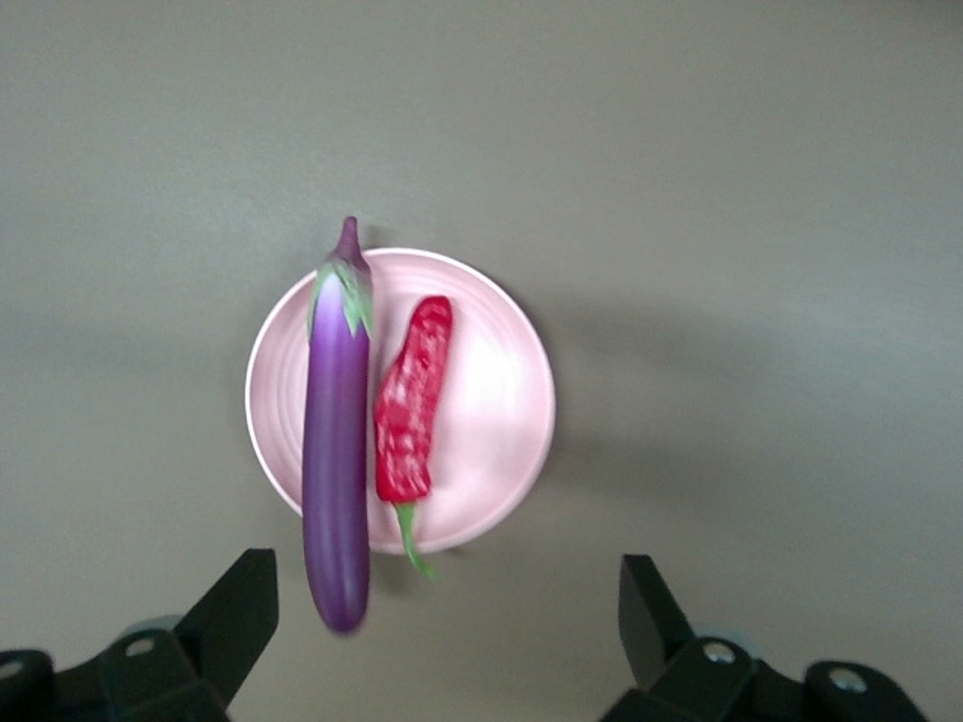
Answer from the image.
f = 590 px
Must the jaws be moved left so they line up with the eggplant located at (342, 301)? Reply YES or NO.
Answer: YES
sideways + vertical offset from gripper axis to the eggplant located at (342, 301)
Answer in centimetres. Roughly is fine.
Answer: 7 left and 8 up
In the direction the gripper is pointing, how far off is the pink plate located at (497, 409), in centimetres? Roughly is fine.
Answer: 23
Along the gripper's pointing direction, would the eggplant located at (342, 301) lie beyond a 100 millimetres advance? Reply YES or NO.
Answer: YES
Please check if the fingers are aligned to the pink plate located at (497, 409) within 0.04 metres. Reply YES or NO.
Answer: YES
